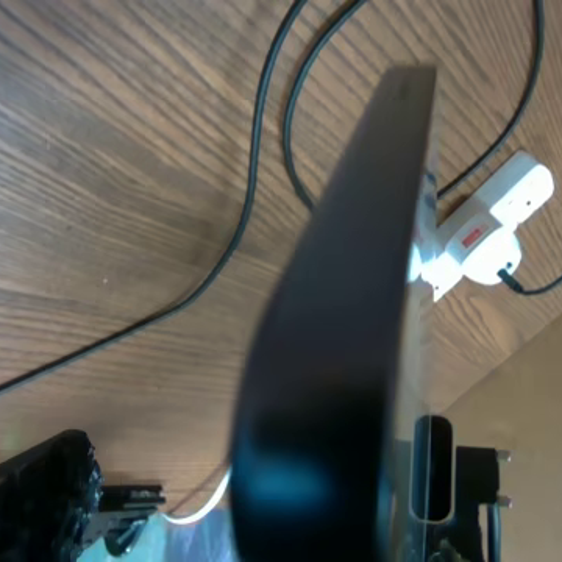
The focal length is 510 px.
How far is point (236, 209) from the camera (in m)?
0.323
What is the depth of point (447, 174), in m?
0.398
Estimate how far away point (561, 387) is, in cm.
72.6
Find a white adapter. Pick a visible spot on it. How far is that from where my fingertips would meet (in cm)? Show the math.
Where the fingertips would meet: at (341, 461), depth ≈ 9.5 cm
White adapter: at (478, 247), depth ≈ 39.9 cm
Ahead = object depth − fingertip depth = 39.9 − 9.5 = 30.4 cm
Right of the fingertips ≈ 10.5 cm
Down from the fingertips ≈ -6.1 cm
Straight-line distance = √(ahead² + right² + down²) = √(30.4² + 10.5² + (-6.1)²) = 32.7 cm
